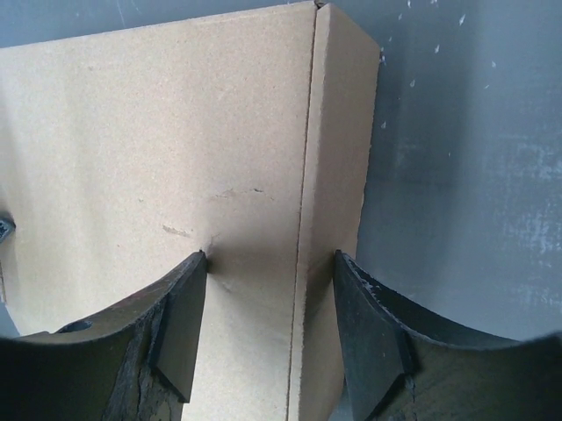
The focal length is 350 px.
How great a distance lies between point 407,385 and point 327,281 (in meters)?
0.07

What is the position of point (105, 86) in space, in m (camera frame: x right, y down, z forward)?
(-0.081, -0.059, 0.157)

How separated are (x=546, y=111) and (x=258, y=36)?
0.361ft

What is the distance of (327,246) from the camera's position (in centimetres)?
13.5

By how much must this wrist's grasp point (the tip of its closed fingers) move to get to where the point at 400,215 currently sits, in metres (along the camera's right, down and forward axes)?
(0.060, -0.019, 0.013)

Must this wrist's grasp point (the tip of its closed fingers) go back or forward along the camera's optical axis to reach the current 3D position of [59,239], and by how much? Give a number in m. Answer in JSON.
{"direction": "forward", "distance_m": 0.059}

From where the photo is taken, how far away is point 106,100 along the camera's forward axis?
15.9 centimetres

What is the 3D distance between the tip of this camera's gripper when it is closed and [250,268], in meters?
0.02

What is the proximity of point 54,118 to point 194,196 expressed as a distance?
0.356 feet

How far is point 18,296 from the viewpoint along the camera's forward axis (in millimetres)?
254

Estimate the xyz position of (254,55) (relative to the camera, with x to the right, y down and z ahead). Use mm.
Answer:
(-9, -53, 115)

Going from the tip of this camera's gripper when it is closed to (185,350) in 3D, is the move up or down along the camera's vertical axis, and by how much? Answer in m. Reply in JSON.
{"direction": "down", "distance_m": 0.022}

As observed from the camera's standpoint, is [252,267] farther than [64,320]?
No

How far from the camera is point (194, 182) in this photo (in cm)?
14.1

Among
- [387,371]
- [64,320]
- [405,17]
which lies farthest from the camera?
[64,320]

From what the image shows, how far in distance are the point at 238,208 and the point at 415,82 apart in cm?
9.4

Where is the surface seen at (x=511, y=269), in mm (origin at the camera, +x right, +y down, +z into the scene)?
(97, 24, 143)

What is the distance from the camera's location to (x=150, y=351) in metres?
0.08

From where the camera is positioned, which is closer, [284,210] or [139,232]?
[284,210]

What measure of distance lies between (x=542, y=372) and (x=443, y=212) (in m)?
0.12

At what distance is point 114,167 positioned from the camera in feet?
0.55

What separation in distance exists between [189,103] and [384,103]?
0.09 m

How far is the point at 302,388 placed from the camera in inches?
5.37

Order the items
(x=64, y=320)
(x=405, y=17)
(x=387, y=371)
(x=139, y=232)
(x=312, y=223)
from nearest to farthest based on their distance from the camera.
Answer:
1. (x=387, y=371)
2. (x=312, y=223)
3. (x=405, y=17)
4. (x=139, y=232)
5. (x=64, y=320)

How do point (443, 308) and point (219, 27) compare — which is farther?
point (443, 308)

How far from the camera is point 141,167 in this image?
0.511ft

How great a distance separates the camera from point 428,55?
0.471 ft
